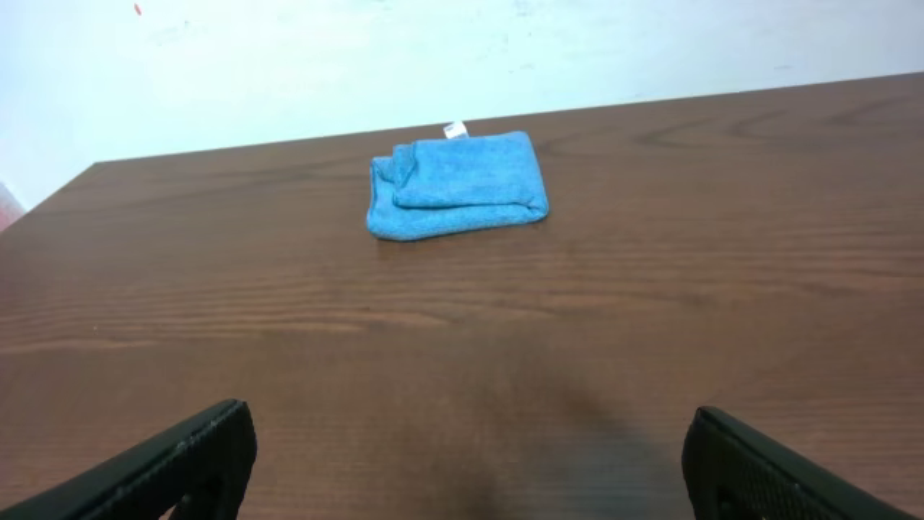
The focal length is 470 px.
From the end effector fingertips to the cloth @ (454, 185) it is 0.341 meters.
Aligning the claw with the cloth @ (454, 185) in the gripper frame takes 0.011 meters to the left and 0.053 meters down.
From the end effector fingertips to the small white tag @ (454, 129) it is 0.439 meters.
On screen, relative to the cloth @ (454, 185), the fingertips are lower.
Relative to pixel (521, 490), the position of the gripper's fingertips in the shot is higher.
